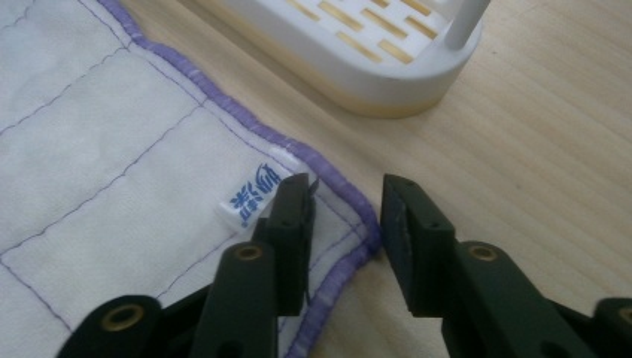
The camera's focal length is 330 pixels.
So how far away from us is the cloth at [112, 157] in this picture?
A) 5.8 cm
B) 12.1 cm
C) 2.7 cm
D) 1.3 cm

B) 12.1 cm

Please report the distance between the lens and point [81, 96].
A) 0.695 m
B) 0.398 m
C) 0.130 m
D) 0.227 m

C) 0.130 m

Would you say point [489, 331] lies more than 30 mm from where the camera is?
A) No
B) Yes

B) Yes

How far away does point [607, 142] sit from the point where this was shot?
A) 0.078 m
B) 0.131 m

B) 0.131 m

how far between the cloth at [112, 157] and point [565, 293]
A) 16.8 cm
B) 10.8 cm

A) 16.8 cm

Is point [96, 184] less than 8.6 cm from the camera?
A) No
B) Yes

A) No

